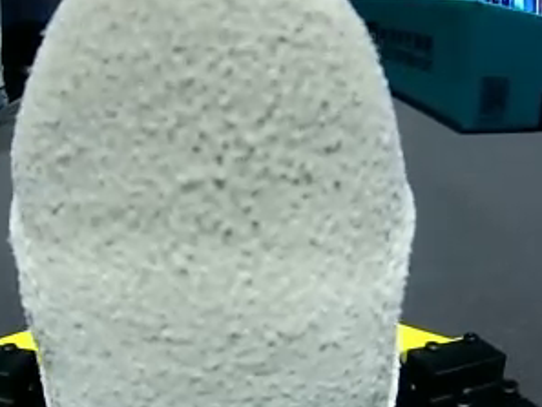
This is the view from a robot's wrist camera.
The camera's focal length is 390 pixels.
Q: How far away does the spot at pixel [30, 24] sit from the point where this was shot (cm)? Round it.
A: 198 cm.
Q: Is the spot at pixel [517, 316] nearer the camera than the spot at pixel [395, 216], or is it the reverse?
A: The spot at pixel [395, 216].
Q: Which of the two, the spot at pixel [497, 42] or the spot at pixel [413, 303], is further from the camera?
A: The spot at pixel [497, 42].
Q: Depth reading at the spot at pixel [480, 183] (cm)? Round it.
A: 27 cm.
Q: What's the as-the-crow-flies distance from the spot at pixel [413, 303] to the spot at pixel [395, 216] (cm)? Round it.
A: 13 cm.
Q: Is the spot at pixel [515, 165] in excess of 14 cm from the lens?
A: Yes.
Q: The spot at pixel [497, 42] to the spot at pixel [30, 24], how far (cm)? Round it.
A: 264 cm.
